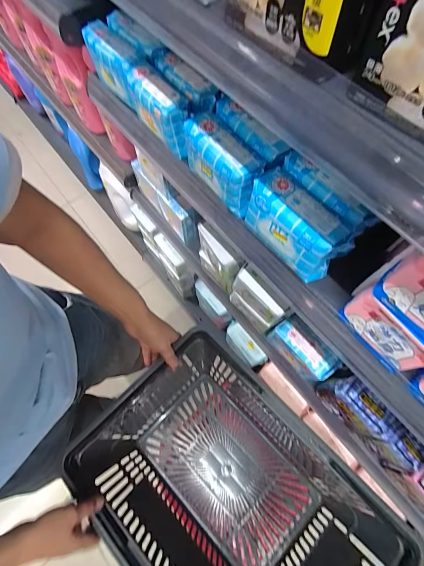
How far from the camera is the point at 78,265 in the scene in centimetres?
37.5

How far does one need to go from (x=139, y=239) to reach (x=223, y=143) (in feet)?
2.923

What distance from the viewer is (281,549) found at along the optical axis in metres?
0.591

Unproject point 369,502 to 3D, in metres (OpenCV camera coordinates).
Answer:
(0.235, 0.327, 0.440)

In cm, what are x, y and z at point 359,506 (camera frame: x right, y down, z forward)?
(25.7, 38.9, 51.2)

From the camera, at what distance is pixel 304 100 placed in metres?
0.225

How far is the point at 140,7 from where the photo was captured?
30.0 cm

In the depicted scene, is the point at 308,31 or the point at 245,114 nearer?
the point at 308,31

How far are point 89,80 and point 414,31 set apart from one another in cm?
58.6

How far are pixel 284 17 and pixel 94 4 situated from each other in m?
0.501

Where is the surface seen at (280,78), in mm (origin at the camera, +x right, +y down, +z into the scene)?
(53, -160, 230)

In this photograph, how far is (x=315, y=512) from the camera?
612mm

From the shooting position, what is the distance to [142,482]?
570 millimetres

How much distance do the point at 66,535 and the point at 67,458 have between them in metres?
0.095

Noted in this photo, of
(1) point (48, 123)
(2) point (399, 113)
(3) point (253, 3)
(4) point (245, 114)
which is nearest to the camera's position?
(2) point (399, 113)

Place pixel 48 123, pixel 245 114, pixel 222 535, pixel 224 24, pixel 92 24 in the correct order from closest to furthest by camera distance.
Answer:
pixel 224 24 → pixel 245 114 → pixel 92 24 → pixel 222 535 → pixel 48 123

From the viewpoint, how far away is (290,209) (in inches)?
13.79

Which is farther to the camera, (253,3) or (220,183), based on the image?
(220,183)

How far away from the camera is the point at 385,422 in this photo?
528 mm

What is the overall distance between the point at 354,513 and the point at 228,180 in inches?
23.56

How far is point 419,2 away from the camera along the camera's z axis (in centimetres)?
14.8

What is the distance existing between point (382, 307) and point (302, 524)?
0.560 meters

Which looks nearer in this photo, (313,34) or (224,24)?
(313,34)
